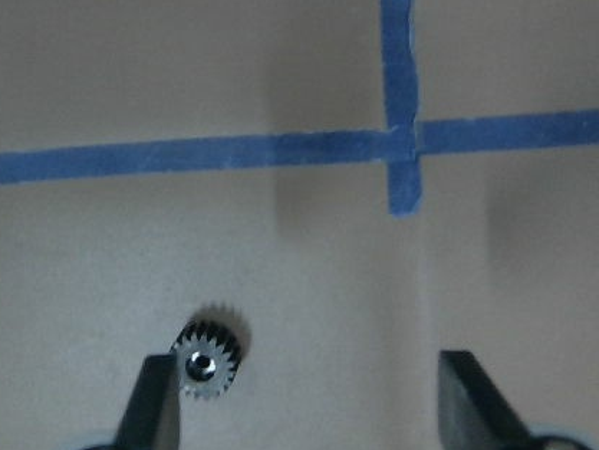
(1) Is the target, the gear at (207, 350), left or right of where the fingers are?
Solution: Left.
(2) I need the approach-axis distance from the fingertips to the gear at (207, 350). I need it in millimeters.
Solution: 49 millimetres.
